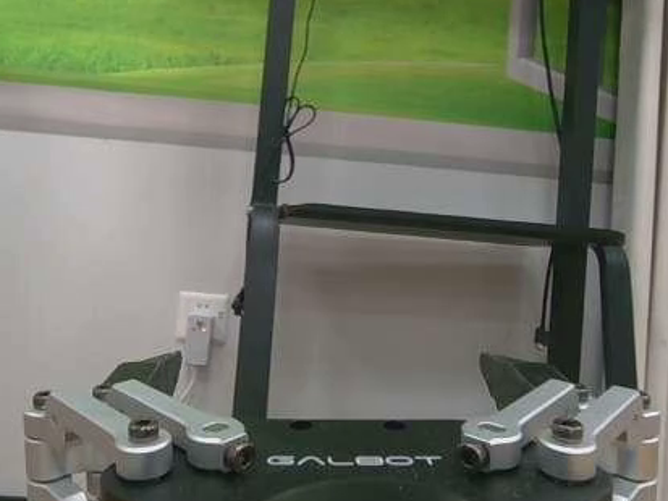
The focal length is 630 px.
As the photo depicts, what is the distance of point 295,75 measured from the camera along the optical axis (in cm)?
112.0

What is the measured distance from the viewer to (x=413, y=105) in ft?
3.764

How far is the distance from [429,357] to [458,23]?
616 mm

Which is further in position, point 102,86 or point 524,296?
point 524,296

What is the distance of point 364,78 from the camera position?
1135mm

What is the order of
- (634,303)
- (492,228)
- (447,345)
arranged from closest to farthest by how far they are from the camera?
1. (492,228)
2. (634,303)
3. (447,345)

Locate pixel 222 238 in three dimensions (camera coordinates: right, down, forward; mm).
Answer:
(-199, -22, 1112)

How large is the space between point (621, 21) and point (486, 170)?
372 mm

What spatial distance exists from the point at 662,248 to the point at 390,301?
17.99 inches

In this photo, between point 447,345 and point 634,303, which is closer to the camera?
point 634,303

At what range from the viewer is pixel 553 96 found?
115.8cm

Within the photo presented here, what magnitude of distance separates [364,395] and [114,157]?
2.013ft

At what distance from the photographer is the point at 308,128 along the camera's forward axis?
3.694ft

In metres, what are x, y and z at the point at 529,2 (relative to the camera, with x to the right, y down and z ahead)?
(0.364, -0.464, 1.171)

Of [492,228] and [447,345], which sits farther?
[447,345]

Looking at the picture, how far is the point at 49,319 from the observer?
1078 mm

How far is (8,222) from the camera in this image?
106.5 centimetres

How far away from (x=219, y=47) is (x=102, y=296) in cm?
48.7

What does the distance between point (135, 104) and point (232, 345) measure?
0.458 m

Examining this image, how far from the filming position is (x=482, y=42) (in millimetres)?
1162

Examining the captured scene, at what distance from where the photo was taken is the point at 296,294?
3.705ft

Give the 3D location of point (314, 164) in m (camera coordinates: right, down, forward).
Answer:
(-0.036, -0.156, 1.129)

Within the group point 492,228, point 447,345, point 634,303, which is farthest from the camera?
point 447,345
